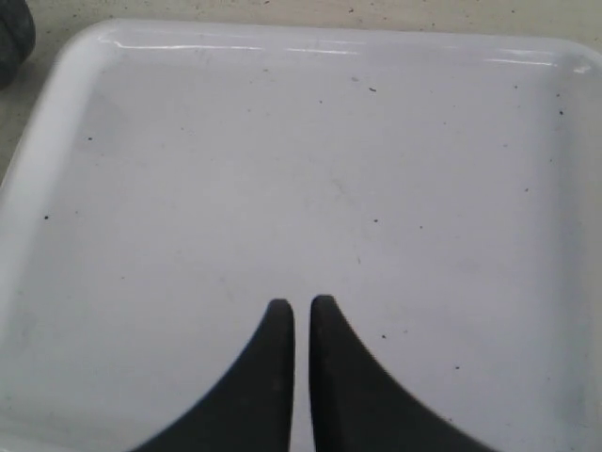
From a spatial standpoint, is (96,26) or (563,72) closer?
(563,72)

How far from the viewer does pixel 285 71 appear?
0.224 metres

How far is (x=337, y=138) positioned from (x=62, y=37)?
0.160m

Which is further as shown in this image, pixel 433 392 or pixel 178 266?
pixel 178 266

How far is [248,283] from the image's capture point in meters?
0.186

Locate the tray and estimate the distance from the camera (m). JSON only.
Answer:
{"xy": [187, 141], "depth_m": 0.215}

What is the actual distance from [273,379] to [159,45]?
202 mm

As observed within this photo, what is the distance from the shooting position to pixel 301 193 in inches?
7.82

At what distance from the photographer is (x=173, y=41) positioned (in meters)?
0.235

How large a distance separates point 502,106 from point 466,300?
0.088 metres

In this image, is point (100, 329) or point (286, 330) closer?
point (286, 330)

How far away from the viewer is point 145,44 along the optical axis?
23.7 centimetres

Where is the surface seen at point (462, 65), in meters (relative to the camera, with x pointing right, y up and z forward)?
(0.075, 0.065, 0.214)

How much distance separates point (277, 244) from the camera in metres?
0.191

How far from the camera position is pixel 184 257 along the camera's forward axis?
0.194m

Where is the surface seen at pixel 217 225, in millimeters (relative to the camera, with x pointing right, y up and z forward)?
(-35, -8, 197)

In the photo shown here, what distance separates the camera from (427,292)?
0.178 m

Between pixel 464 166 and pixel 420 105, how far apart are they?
34 mm
